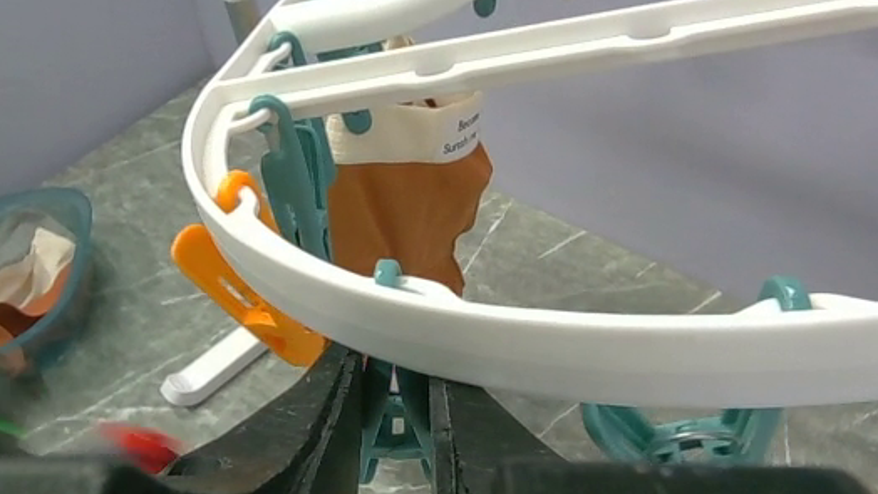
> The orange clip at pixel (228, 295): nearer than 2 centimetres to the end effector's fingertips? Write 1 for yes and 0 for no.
0
